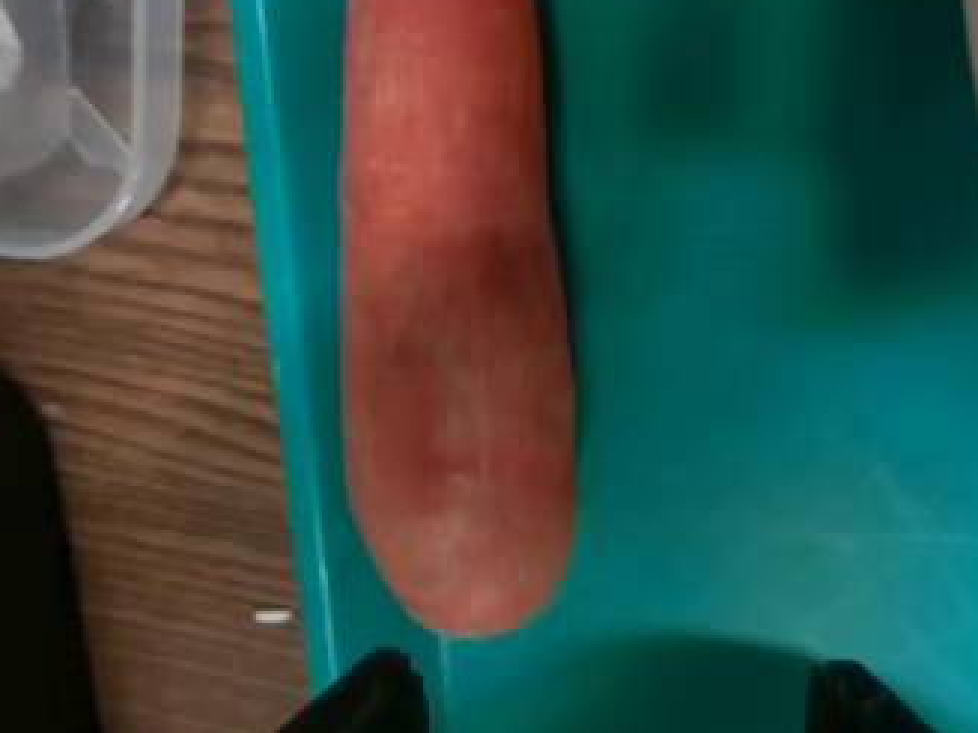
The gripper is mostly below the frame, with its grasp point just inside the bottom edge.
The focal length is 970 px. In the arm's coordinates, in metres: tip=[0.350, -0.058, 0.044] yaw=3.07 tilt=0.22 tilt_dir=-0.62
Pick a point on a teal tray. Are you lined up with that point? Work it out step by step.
Teal tray: pixel (869, 490)
Spot straight below the gripper: (673, 484)
Offset right in the image ≈ 0.028 m
Offset up in the image ≈ 0.003 m
Image right, in the arm's axes = (cos(yaw), sin(yaw)) = (cos(3.07), sin(3.07)) = (-0.997, 0.072)
Image up, in the arm's axes = (-sin(yaw), cos(yaw)) = (-0.072, -0.997)
Move = offset right × image right + offset up × image up = 0.028 × (-0.997, 0.072) + 0.003 × (-0.072, -0.997) = (-0.028, -0.001) m
New position = tip + move = (0.350, -0.058) + (-0.028, -0.001) = (0.322, -0.059) m
Length of the move = √((-0.028)² + (-0.001)²) = 0.028 m
Lined up (within 0.02 m)? 0.028 ≥ 0.02, so no
